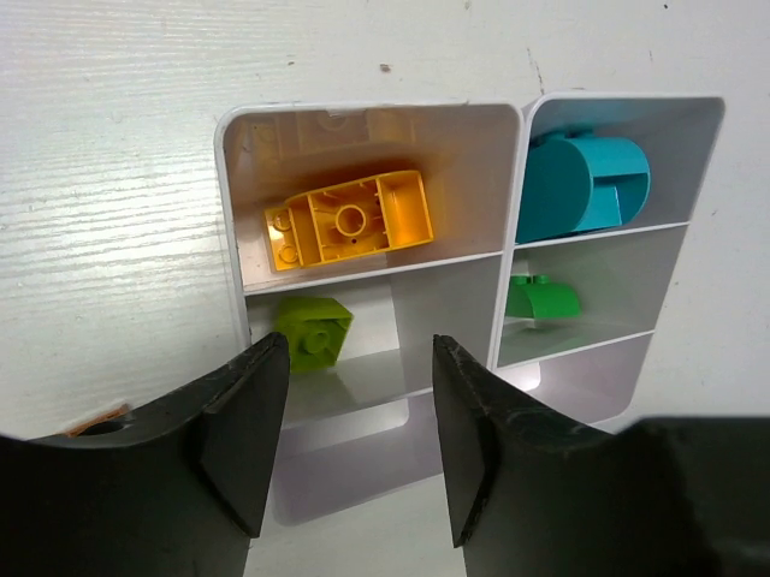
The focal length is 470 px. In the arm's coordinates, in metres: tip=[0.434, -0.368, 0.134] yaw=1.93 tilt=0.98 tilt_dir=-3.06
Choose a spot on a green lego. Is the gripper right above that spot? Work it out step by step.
Green lego: at (314, 323)
Going straight down, the gripper lands at: (302, 334)
Error right in the image ≈ 0.006 m
Error up in the image ≈ 0.005 m
Image right, in the arm's axes = (cos(yaw), sin(yaw)) = (cos(1.93), sin(1.93)) = (-0.352, 0.936)
Image up, in the arm's axes = (-sin(yaw), cos(yaw)) = (-0.936, -0.352)
Move = error right × image right + error up × image up = 0.006 × (-0.352, 0.936) + 0.005 × (-0.936, -0.352) = (-0.007, 0.004) m
Target = tip + move = (0.434, -0.368) + (-0.007, 0.004) = (0.427, -0.364) m
Distance to move = √((-0.007)² + 0.004²) = 0.008 m
Lined up (within 0.02 m)? 0.008 < 0.02, so yes
